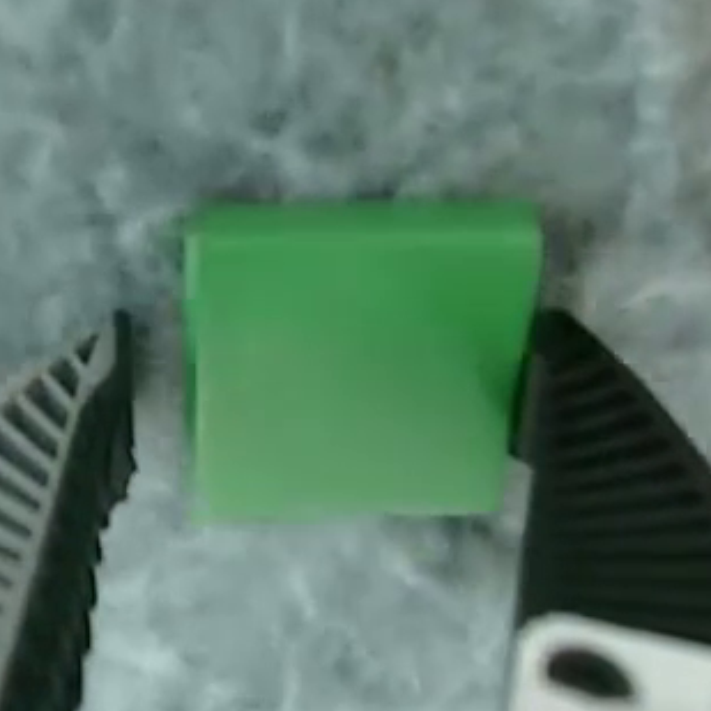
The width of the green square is 3.4 cm.
